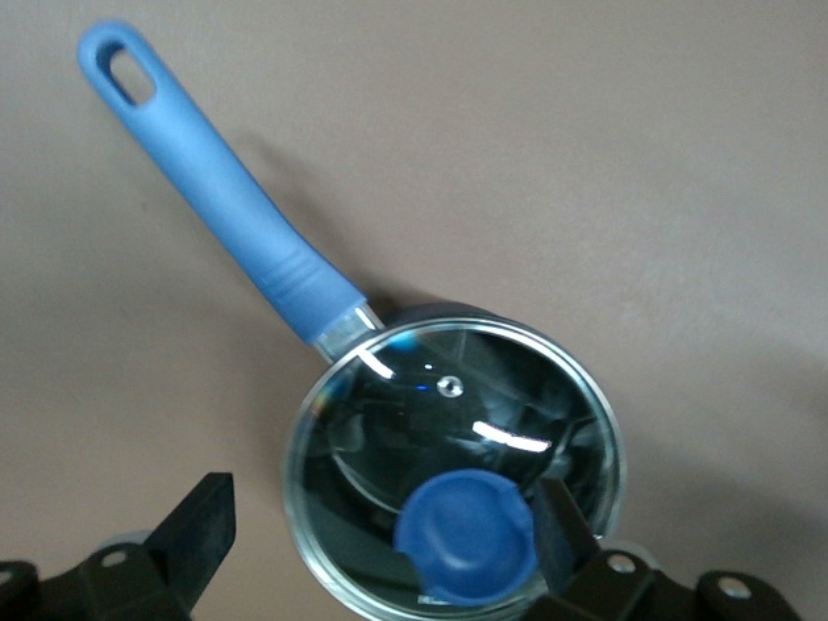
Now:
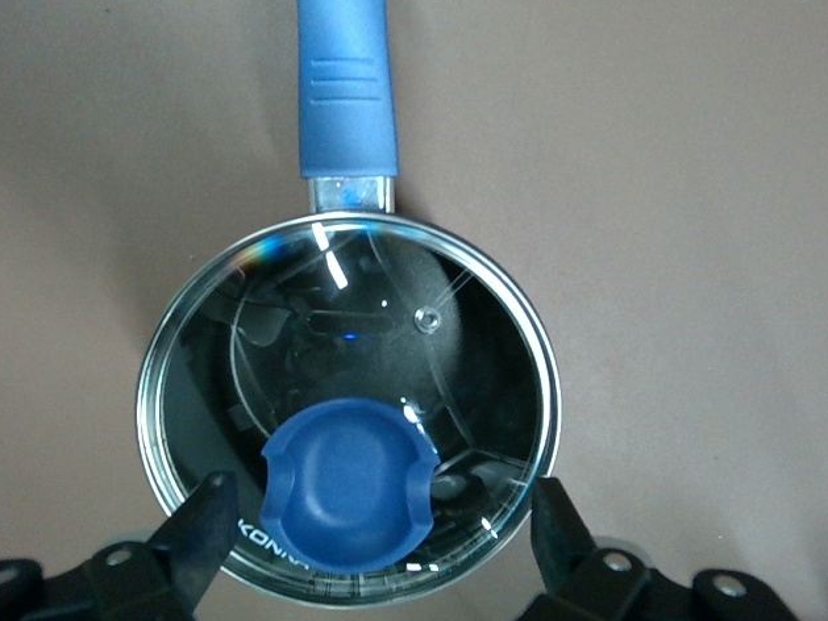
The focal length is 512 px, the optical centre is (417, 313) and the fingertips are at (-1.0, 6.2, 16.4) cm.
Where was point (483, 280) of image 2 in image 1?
[475, 329]
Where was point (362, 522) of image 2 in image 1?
[495, 552]
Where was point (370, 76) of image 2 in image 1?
[303, 260]
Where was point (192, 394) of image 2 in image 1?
[339, 523]
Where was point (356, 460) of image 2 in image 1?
[462, 514]
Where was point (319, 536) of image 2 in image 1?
[472, 579]
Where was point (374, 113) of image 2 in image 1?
[323, 279]
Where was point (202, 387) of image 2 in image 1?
[342, 513]
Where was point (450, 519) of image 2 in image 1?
[577, 489]
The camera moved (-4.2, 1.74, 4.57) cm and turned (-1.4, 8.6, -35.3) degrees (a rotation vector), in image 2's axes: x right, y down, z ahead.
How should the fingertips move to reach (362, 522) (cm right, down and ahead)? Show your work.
Match in image 1: (495, 552)
Lens distortion: small
Corrected for the turn = (495, 552) rotated by (1.4, -8.6, 35.3) degrees = (274, 518)
Parallax in x = 274 - 362 = -88 px
Pixels from centre = 274 - 417 = -143 px
Depth = (focal length * move right - pixels from centre * move ahead) / parallax = (512 * (-4.2) - (-143) * 4.57) / (-88) = (-2150.4 - (-653.51)) / (-88) = -1496.89 / (-88) = 17.0 cm
Right of the camera = (x - centre x) * depth / focal length = (362 - 417) * 17.0 / 512 = -1.8 cm
Down from the camera = (y - centre y) * depth / focal length = (522 - 313) * 17.0 / 512 = 6.9 cm
From the fingertips = (right, down, depth) - fingertips = (-1.8, 6.9, 17.0) - (-1.0, 6.2, 16.4) = (-0.8, 0.7, 0.6) cm
Between the fingers? maybe
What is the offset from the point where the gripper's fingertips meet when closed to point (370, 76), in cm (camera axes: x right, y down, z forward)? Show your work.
Match in image 1: (303, 260)
Lens distortion: small
Corrected for the turn = (303, 260) rotated by (1.4, -8.6, 35.3) degrees = (282, 164)
Parallax in x = 282 - 370 = -88 px
Pixels from centre = 282 - 417 = -135 px
Depth = (focal length * move right - pixels from centre * move ahead) / parallax = (512 * (-4.2) - (-135) * 4.57) / (-88) = (-2150.4 - (-616.95)) / (-88) = -1533.45 / (-88) = 17.4 cm
Right of the camera = (x - centre x) * depth / focal length = (370 - 417) * 17.4 / 512 = -1.6 cm
Down from the camera = (y - centre y) * depth / focal length = (76 - 313) * 17.4 / 512 = -8.1 cm
From the fingertips = (right, down, depth) - fingertips = (-1.6, -8.1, 17.4) - (-1.0, 6.2, 16.4) = (-0.6, -14.3, 1.0) cm
Between the fingers? no
